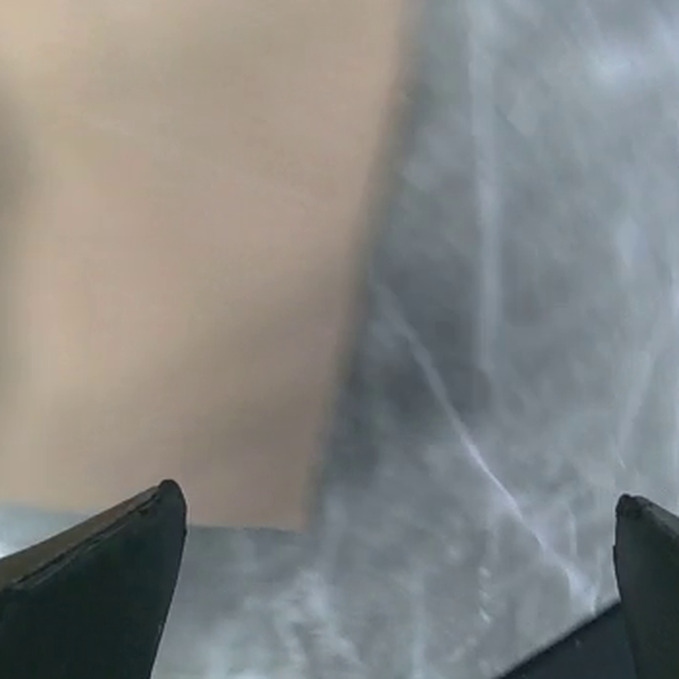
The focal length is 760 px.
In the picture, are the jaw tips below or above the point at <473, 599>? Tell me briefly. The jaw tips appear above the point at <473, 599> in the picture.
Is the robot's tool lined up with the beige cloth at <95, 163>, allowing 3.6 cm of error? No
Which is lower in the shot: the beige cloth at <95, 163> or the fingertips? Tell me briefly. The fingertips are lower in the shot.
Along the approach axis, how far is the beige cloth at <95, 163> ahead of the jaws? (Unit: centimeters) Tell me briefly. 9.5 cm forward.
